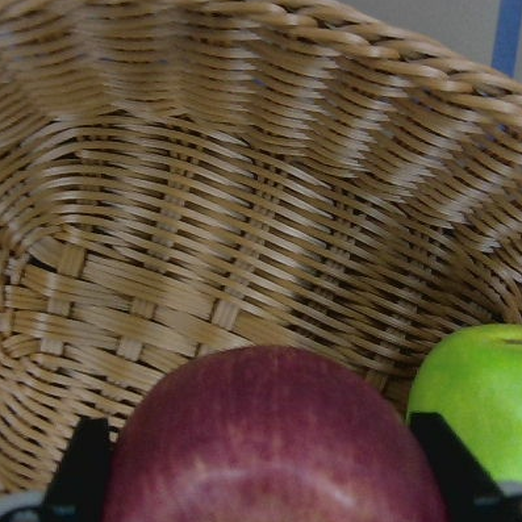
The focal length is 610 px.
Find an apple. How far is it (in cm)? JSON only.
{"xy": [254, 439], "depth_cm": 12.0}
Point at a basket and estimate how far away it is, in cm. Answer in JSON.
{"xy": [91, 170], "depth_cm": 22.6}
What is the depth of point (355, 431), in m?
0.12
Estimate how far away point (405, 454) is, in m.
0.13
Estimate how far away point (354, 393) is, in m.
0.13
